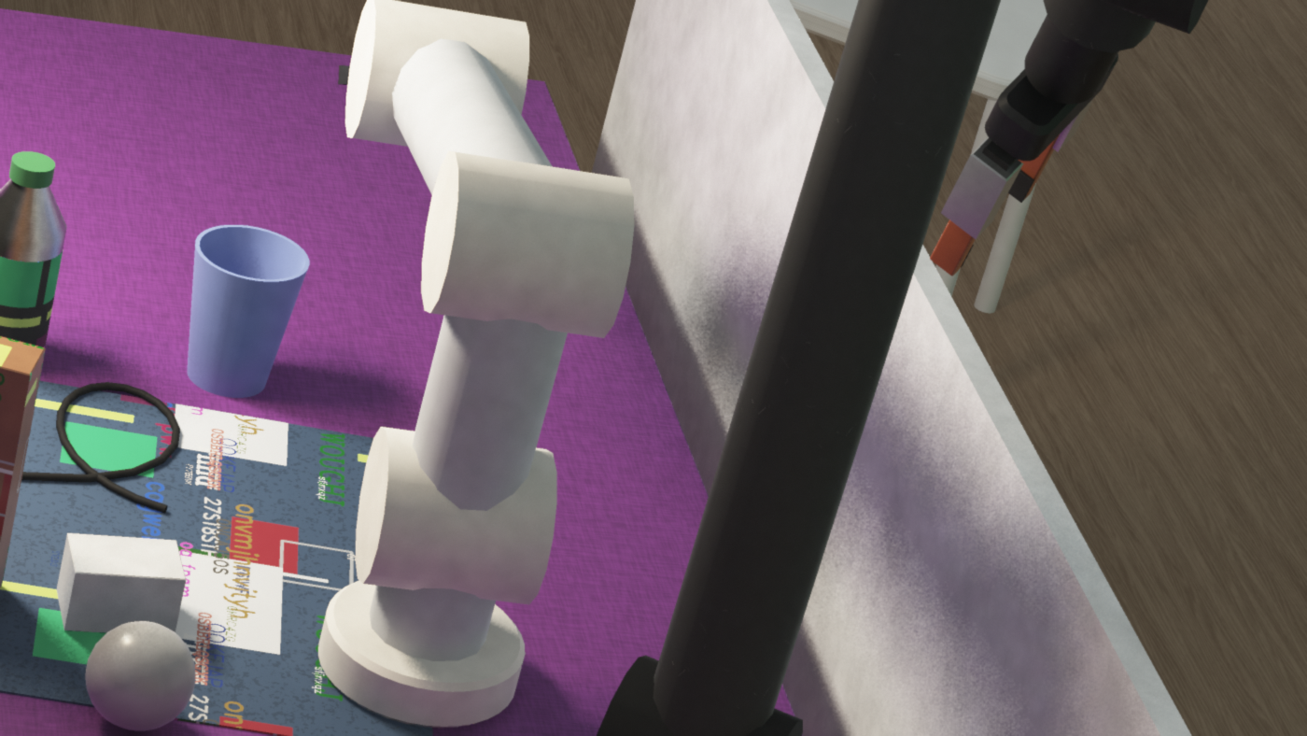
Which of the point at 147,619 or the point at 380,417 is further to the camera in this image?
the point at 380,417

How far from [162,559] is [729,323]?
68.1 centimetres

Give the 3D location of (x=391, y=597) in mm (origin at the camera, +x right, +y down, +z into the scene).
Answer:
(-166, 145, 2282)

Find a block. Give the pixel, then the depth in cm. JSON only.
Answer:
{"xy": [119, 582], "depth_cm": 227.3}

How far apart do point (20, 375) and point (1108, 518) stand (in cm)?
219.9

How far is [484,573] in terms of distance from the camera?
2.250 meters

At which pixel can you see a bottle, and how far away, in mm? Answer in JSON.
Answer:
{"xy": [29, 248], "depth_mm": 2495}

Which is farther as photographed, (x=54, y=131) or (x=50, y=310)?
(x=54, y=131)

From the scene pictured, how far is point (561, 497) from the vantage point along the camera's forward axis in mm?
2580

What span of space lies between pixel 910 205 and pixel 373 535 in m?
0.534

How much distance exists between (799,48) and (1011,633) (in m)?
0.682

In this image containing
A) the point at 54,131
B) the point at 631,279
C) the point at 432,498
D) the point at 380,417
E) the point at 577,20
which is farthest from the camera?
the point at 577,20

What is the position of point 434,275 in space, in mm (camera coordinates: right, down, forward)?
(-132, -56, 2164)

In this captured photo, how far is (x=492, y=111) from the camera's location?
7.568 feet

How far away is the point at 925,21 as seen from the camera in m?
1.803

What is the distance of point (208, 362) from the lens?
2.577 m

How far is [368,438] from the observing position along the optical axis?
258.4 centimetres

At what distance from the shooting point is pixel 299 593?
2.385 meters

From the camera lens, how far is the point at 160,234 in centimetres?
278.2
